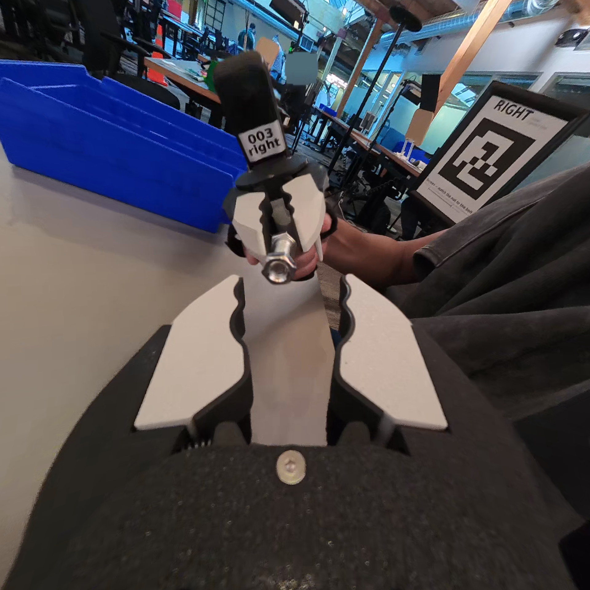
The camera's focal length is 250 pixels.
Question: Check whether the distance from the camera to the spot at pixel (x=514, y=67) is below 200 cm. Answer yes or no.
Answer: No.

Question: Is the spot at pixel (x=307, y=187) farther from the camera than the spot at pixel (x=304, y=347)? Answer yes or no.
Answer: No.

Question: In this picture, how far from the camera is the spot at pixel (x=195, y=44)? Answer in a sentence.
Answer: Looking through the camera, the spot at pixel (x=195, y=44) is about 438.7 cm away.

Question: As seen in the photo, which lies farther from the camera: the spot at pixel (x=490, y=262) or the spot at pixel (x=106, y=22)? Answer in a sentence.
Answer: Of the two, the spot at pixel (x=490, y=262) and the spot at pixel (x=106, y=22), the farther is the spot at pixel (x=106, y=22).

